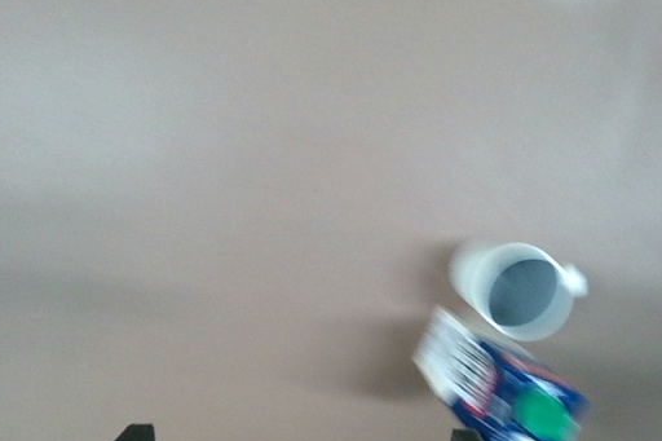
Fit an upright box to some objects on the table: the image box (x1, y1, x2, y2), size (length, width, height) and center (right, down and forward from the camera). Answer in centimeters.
- white mug: [450, 242, 587, 341]; [15.3, 8.4, 9.7]; [20.0, 7.5, 50.2] cm

